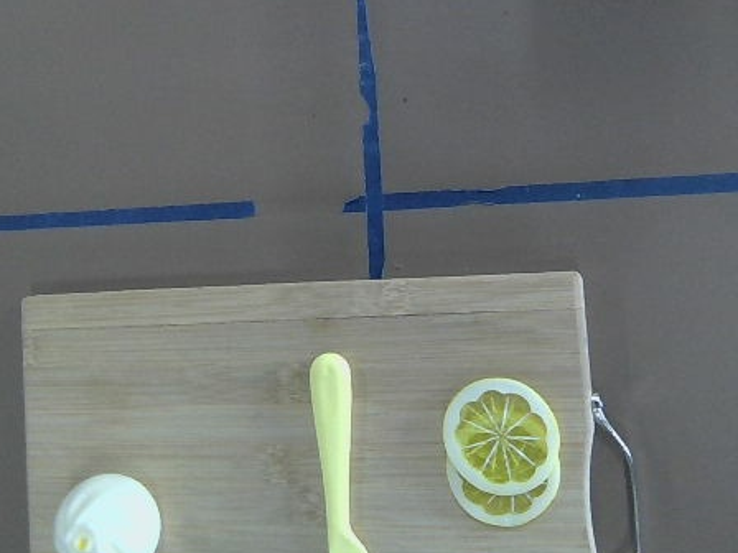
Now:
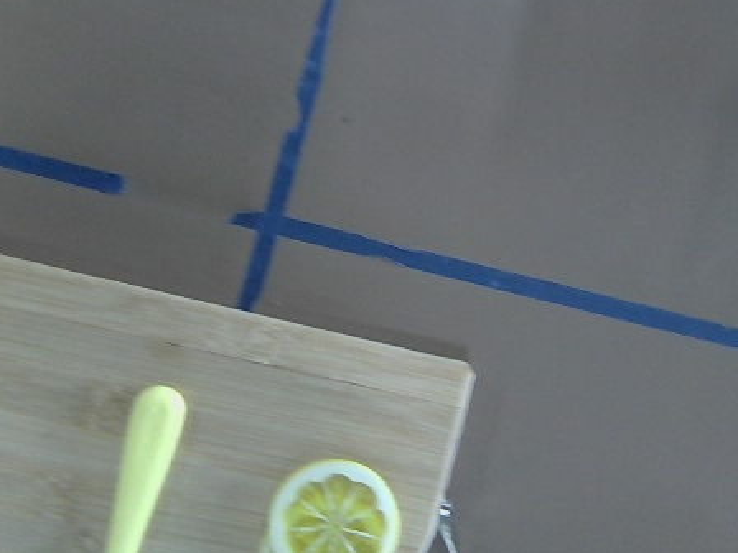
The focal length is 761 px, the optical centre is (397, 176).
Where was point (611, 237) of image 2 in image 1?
[670, 120]
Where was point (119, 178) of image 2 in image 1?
[250, 204]
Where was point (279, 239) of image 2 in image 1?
[385, 213]
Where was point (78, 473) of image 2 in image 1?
[286, 441]
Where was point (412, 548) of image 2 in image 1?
[578, 444]
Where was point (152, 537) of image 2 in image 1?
[357, 479]
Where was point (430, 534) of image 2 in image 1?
[590, 427]
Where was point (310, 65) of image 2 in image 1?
[363, 66]
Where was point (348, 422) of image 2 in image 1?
[484, 344]
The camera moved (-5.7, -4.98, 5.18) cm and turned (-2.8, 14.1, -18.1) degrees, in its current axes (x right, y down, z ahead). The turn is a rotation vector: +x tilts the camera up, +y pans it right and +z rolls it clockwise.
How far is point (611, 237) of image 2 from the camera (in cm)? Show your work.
In image 1: (670, 120)
Lens distortion: small
With the camera's turn undone = (670, 120) rotated by (2.8, -14.1, 18.1) degrees = (485, 142)
Disparity in x = 485 − 611 = -126 px
Pixels from centre = 485 − 397 = 88 px
Depth = (focal length × move right − pixels from centre × move ahead) / disparity = (761 × (-5.7) − 88 × 5.18) / (-126) = (-4337.7 − 455.84) / (-126) = -4793.54 / (-126) = 38.0 cm
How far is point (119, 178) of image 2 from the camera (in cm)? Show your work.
In image 1: (250, 204)
Lens distortion: small
With the camera's turn undone = (250, 204) rotated by (2.8, -14.1, 18.1) degrees = (49, 86)
Disparity in y = 86 − 178 = -92 px
Pixels from centre = 86 − 176 = -90 px
Depth = (focal length × move down − pixels from centre × move ahead) / disparity = (761 × (-4.98) − (-90) × 5.18) / (-92) = (-3789.78 − (-466.2)) / (-92) = -3323.58 / (-92) = 36.1 cm
